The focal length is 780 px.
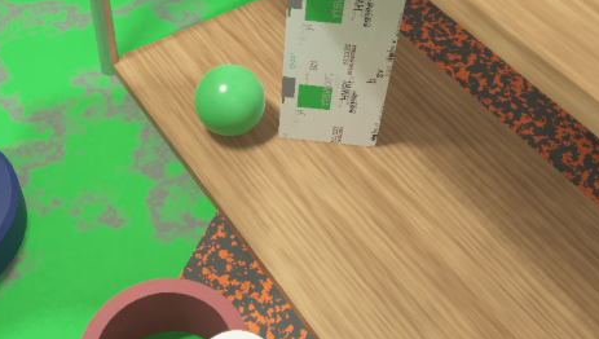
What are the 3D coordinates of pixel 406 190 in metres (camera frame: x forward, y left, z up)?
(0.554, -0.076, -0.015)

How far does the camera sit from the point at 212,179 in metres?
0.549

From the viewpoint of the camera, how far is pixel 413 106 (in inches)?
23.85

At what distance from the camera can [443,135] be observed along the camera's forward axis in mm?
589

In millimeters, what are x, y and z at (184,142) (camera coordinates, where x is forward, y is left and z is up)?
(568, 85, 20)

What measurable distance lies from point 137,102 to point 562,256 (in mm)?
327

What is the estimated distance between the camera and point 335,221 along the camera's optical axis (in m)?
0.534

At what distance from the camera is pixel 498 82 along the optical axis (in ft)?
2.104

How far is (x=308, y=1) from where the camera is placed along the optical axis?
0.474m

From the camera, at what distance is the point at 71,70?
62.2 cm

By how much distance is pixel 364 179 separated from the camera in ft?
1.832

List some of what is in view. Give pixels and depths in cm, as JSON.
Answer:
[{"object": "box", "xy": [337, 34], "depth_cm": 49.3}, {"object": "ball", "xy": [229, 100], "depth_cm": 53.6}]
